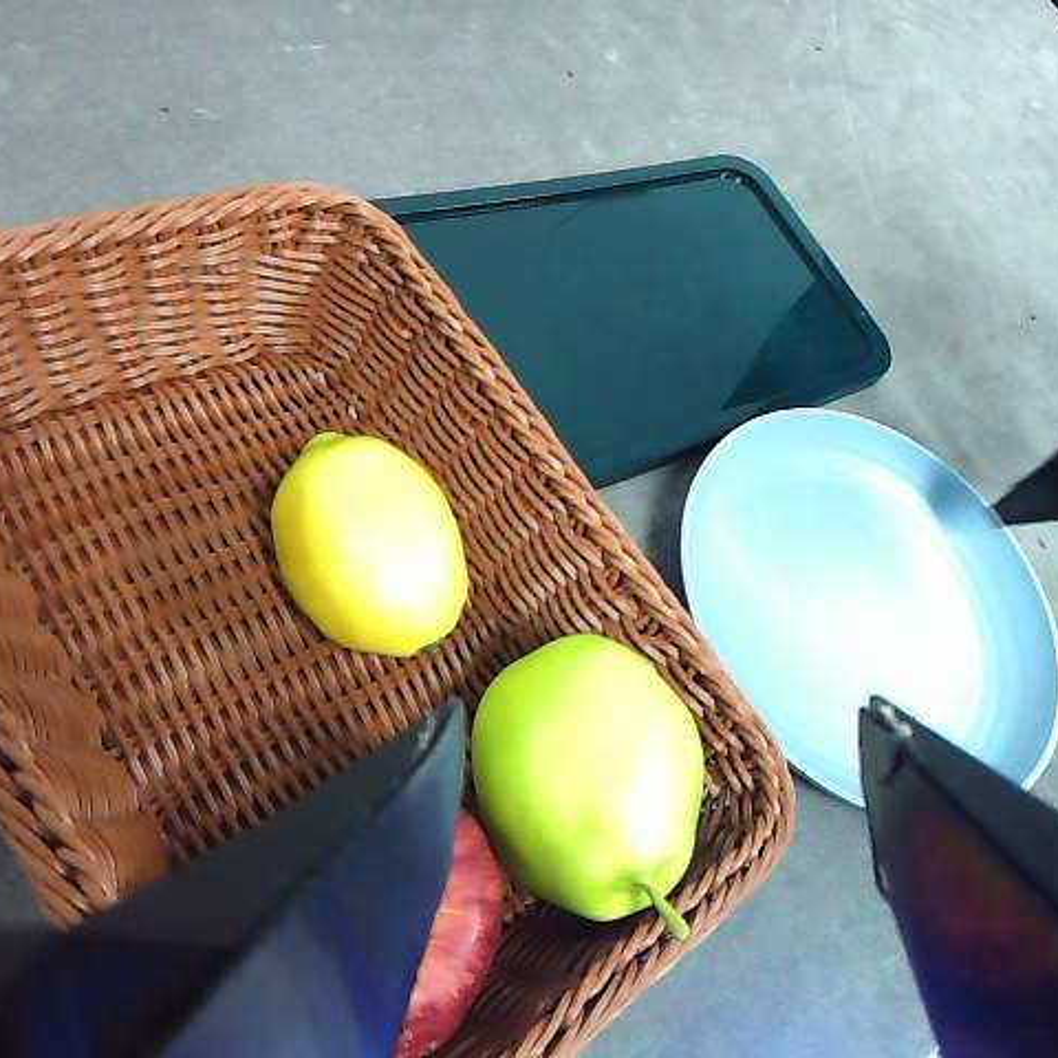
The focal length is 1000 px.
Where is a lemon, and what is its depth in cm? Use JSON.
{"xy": [366, 541], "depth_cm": 30.3}
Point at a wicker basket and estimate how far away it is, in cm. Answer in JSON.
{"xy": [122, 331], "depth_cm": 34.2}
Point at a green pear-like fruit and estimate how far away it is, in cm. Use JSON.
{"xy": [587, 772], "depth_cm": 27.6}
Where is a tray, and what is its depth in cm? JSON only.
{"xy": [629, 298], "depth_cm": 48.9}
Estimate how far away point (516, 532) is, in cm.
35.5
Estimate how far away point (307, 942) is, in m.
0.073
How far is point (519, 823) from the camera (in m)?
0.278
